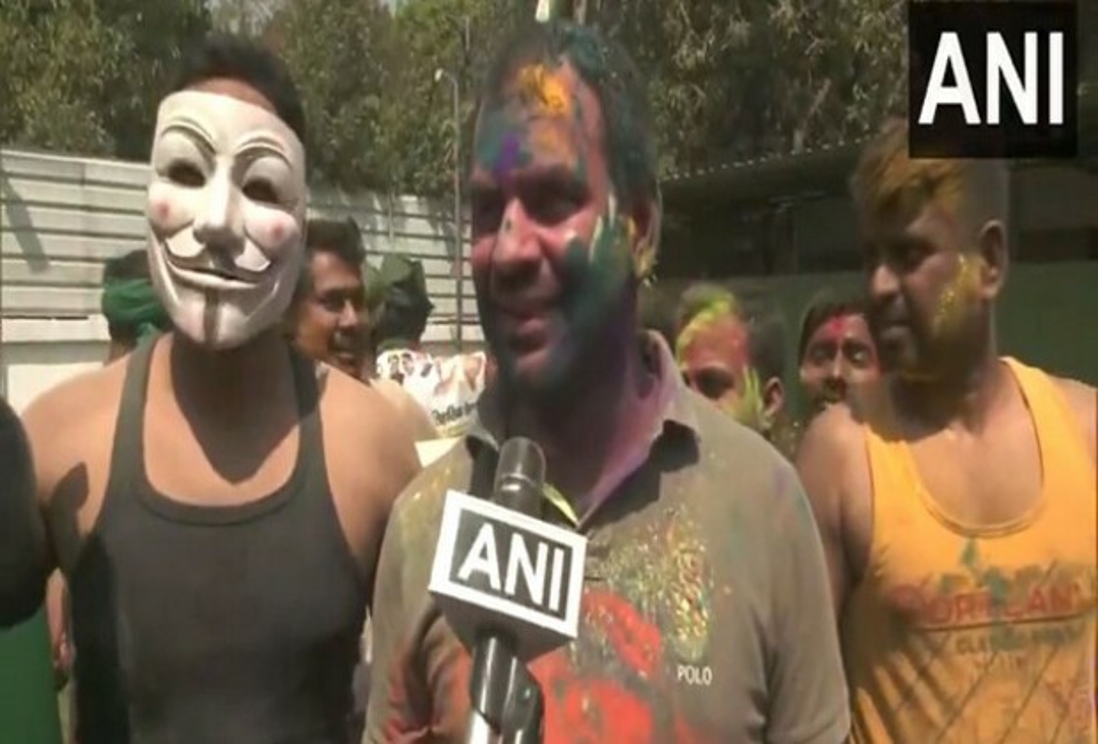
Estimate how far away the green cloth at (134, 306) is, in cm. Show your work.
Edge pixels: (102, 312), (165, 312)
Physical span: about 11.2 cm
Span in pixels = 165 - 102 = 63 px
Focal length: about 1800 px
Distance = focal length * physical span / span in pixels = 1800 * 11.2 / 63 = 320.0 cm
